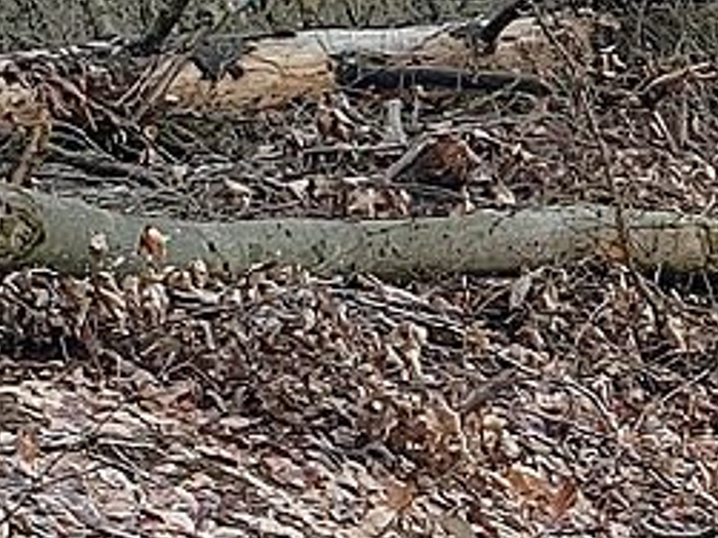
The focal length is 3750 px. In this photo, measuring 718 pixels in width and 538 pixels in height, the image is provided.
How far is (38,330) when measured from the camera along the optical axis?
8695 millimetres

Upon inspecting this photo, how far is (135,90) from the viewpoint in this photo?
10281 millimetres

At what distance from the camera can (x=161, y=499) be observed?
312 inches

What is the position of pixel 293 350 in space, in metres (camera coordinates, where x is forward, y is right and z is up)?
(8.64, -0.14, -0.18)

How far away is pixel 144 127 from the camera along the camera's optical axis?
10.3 m

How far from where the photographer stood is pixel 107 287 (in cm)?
873

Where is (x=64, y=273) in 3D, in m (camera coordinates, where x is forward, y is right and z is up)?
(8.91, -0.64, -0.01)

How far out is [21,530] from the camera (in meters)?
7.56

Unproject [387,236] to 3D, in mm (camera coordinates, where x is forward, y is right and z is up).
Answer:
(9349, 76, 80)

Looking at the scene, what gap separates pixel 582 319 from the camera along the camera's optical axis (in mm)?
9437

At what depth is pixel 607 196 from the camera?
32.4 feet

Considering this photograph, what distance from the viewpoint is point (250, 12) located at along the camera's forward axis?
36.4 ft
